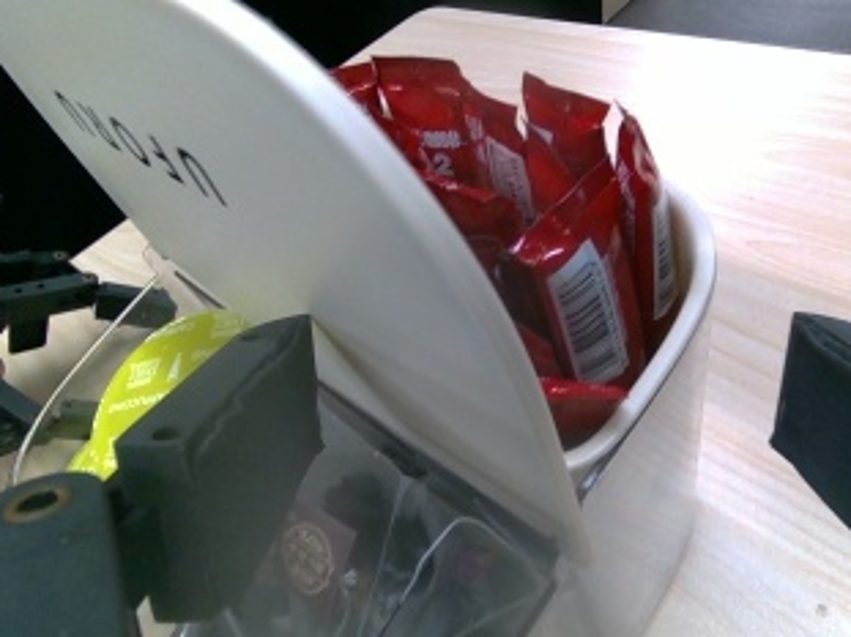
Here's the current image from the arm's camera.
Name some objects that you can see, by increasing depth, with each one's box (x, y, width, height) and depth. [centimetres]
1. red snack packet: [539, 377, 88, 71]; 9.9 cm
2. red snack packet: [501, 183, 142, 205]; 10.5 cm
3. red snack packet: [616, 109, 63, 244]; 10.9 cm
4. red snack packet: [421, 172, 102, 110]; 12.0 cm
5. red snack packet: [523, 74, 87, 104]; 12.5 cm
6. red snack packet: [462, 87, 74, 137]; 13.9 cm
7. red snack packet: [372, 57, 110, 129]; 15.7 cm
8. red snack packet: [331, 63, 52, 55]; 16.4 cm

